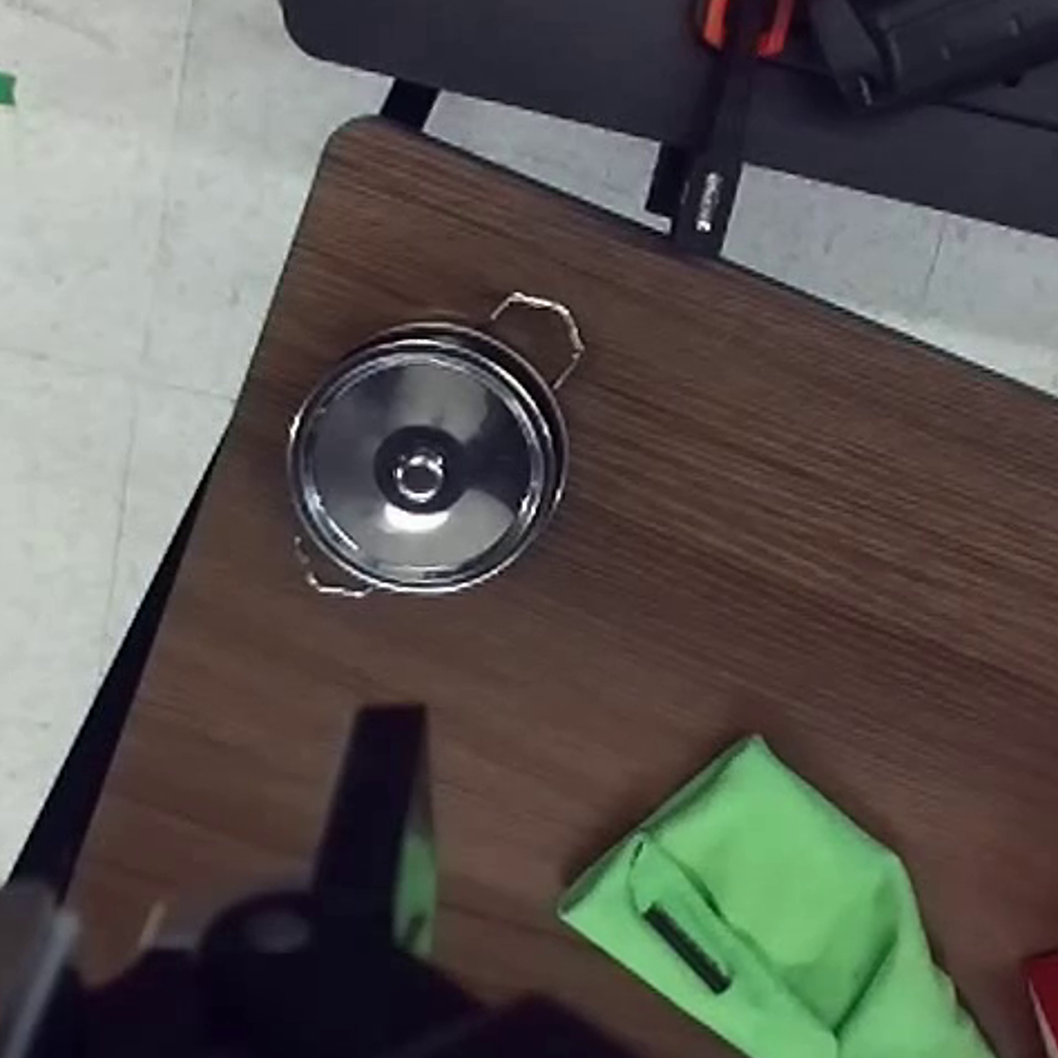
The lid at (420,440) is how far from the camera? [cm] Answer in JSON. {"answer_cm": 57.7}
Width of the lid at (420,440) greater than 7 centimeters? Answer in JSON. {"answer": true}
